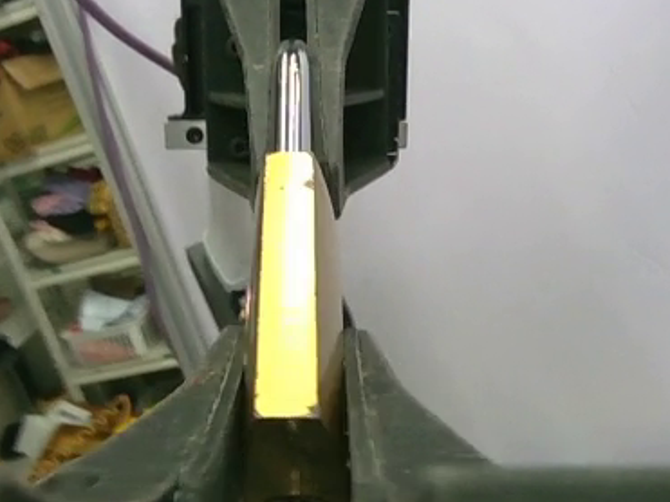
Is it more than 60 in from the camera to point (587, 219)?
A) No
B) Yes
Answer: A
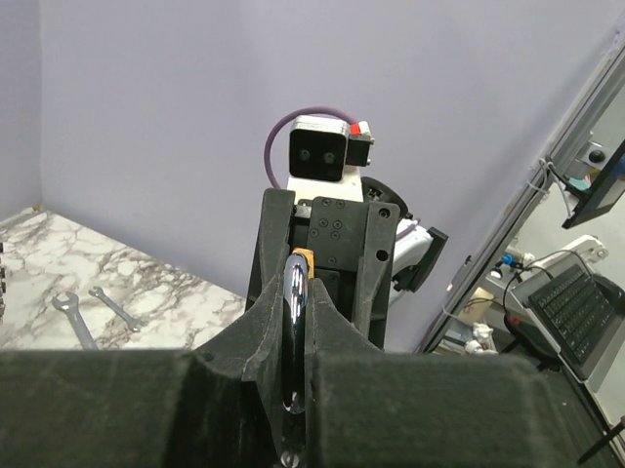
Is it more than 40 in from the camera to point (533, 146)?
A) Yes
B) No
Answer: B
